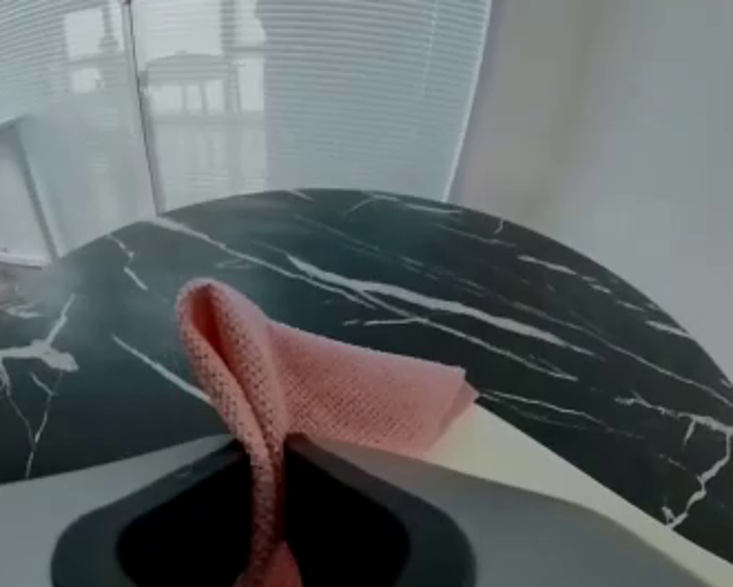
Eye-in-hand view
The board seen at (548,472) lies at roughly 141 millimeters from the camera.
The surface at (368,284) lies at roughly 324 millimeters from the camera.
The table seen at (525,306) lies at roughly 341 millimeters from the camera.
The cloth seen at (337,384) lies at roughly 119 millimeters from the camera.
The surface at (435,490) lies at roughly 76 millimeters from the camera.
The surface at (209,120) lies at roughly 912 millimeters from the camera.
